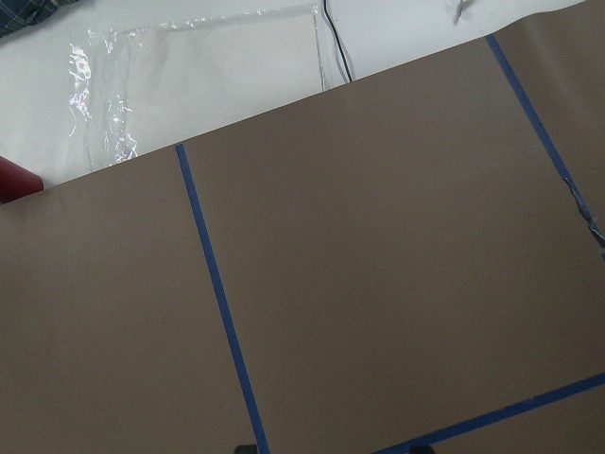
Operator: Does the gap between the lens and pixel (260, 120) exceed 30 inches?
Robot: nope
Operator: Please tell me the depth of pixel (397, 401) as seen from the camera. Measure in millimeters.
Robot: 446 millimeters
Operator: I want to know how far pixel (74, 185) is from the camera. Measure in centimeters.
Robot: 53.6 centimeters
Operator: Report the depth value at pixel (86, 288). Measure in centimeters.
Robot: 50.4 centimeters
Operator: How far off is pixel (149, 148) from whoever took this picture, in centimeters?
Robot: 64.0 centimeters
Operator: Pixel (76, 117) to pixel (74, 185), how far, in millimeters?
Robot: 190 millimeters
